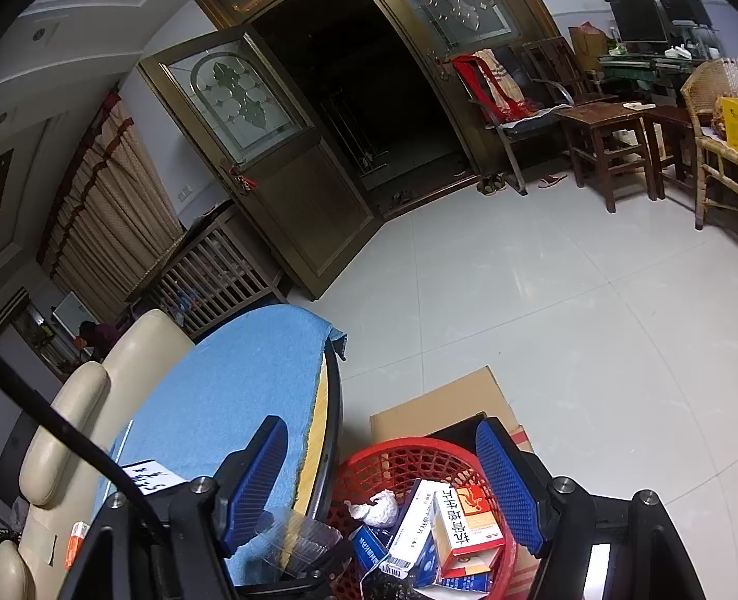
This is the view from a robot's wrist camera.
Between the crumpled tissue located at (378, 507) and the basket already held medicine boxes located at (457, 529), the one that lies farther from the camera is the crumpled tissue.
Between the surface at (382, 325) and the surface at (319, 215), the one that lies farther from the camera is the surface at (319, 215).
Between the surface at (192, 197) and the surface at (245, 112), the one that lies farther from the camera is the surface at (192, 197).
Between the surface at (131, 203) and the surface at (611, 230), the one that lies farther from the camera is the surface at (131, 203).
